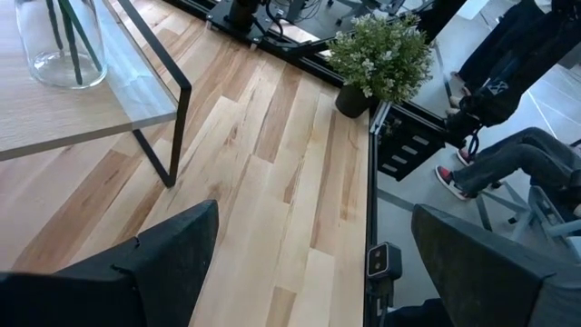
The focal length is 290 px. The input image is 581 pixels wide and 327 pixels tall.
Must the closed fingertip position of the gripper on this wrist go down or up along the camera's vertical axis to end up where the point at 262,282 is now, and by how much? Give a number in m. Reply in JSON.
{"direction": "down", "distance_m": 0.130}

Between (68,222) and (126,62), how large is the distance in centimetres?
19.2

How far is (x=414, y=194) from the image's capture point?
2.023 metres

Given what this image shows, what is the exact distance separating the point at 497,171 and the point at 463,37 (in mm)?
2735

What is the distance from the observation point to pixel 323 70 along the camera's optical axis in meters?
0.702

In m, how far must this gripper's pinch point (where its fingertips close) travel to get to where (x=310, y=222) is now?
0.360

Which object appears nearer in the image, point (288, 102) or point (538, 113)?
point (288, 102)

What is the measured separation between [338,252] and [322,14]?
2725mm

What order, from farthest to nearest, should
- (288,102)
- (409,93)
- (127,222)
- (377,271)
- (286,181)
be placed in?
(288,102) > (409,93) > (286,181) > (377,271) > (127,222)

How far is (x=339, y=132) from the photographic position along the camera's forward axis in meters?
0.626

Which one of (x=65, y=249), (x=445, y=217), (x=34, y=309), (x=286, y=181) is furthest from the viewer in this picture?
(x=286, y=181)

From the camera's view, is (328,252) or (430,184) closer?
(328,252)

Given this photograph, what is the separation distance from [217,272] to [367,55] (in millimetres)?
435

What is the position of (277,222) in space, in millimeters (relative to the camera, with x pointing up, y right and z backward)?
(-84, -22, -438)

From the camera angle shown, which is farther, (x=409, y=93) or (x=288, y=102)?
(x=288, y=102)

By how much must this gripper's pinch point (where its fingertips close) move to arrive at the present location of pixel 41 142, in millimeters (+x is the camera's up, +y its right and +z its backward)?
(37, -201, -112)

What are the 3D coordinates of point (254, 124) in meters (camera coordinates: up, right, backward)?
(0.075, -0.068, -0.535)

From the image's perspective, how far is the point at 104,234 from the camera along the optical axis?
0.338 metres

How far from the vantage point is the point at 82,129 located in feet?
0.791

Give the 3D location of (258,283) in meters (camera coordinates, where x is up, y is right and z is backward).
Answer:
(-0.151, -0.044, -0.376)

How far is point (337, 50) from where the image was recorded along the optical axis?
56.6 centimetres

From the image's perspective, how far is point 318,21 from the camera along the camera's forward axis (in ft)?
8.506

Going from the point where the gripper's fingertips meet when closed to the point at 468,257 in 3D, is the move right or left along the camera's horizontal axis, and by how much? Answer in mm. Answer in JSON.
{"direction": "right", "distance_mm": 37}

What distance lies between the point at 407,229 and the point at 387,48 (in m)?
1.517

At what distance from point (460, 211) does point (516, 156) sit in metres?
0.513

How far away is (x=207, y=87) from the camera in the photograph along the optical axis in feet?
1.778

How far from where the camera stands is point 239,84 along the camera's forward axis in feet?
1.911
